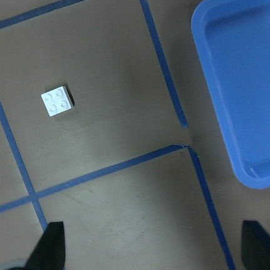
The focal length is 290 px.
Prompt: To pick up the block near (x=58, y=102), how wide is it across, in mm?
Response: 37 mm

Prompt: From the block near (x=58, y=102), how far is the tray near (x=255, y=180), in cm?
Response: 28.8 cm

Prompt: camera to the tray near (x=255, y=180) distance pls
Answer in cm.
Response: The depth is 39.0 cm.

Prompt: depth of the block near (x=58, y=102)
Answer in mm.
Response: 399 mm or so.

